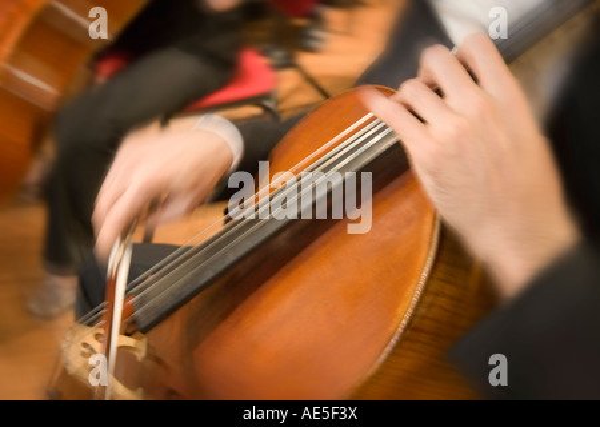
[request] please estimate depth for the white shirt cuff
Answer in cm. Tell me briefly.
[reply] The depth of the white shirt cuff is 123 centimetres.
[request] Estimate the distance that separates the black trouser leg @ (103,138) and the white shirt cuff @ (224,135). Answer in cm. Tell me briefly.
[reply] Going straight from the black trouser leg @ (103,138) to the white shirt cuff @ (224,135) covers 55 centimetres.
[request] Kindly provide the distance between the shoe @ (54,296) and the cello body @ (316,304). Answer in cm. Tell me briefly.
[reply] The 3D distance between the shoe @ (54,296) and the cello body @ (316,304) comes to 99 centimetres.
